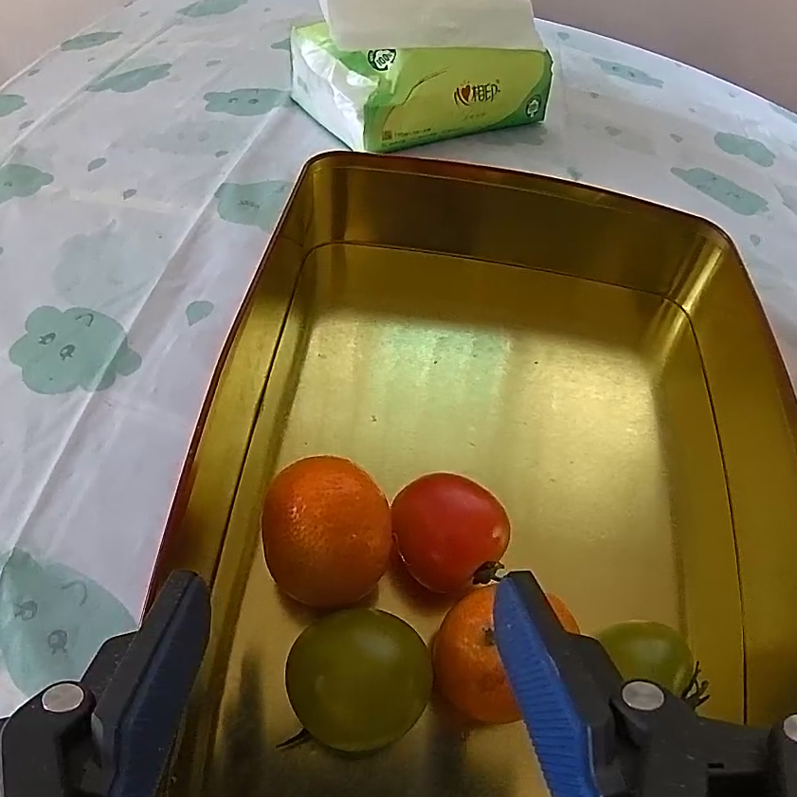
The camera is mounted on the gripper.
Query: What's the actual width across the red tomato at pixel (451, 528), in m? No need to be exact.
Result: 0.03 m
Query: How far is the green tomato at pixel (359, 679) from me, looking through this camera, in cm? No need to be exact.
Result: 13 cm
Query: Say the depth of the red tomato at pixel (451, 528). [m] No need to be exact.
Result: 0.15 m
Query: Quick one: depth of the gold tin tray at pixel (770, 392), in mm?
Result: 160 mm
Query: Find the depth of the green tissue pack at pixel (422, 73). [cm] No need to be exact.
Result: 26 cm
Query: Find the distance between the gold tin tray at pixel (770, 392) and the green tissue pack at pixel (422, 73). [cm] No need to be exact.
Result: 22 cm
